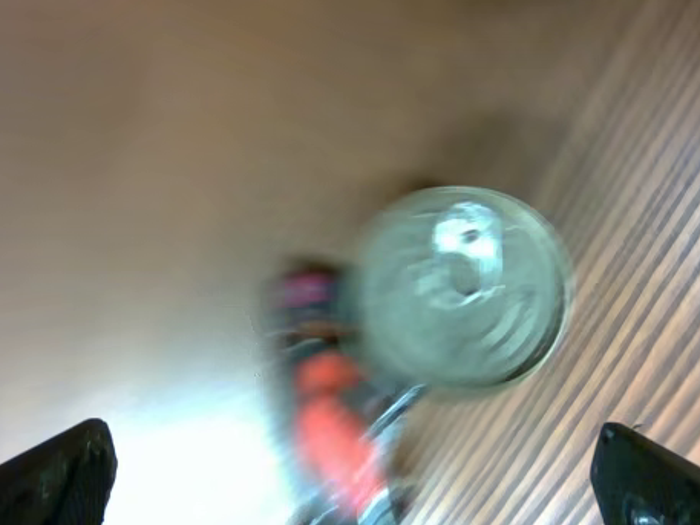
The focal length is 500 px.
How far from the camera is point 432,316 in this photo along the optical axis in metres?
0.21

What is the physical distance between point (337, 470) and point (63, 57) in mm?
220

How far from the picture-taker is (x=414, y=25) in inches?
7.40

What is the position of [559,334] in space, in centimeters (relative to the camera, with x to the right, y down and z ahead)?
(8.7, 3.0, 20.4)

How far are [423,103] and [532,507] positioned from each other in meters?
0.18

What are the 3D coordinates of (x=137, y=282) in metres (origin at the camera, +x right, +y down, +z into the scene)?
(-0.101, 0.009, 0.237)

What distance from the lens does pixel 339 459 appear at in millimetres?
220

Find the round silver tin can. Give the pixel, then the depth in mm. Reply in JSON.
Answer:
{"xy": [464, 288], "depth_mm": 206}

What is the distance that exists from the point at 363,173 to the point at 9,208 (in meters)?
0.18

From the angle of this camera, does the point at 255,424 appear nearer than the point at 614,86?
No

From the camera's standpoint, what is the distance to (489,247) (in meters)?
0.20

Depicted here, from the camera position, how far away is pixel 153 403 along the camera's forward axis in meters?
0.25

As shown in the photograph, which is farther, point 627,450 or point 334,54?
point 334,54

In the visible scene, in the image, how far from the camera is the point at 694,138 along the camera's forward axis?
179 millimetres

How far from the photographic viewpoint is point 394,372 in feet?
0.72

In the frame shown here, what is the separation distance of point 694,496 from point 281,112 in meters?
0.18

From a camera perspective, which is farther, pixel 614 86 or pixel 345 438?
pixel 345 438

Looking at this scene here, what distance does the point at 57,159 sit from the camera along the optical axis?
0.754 feet
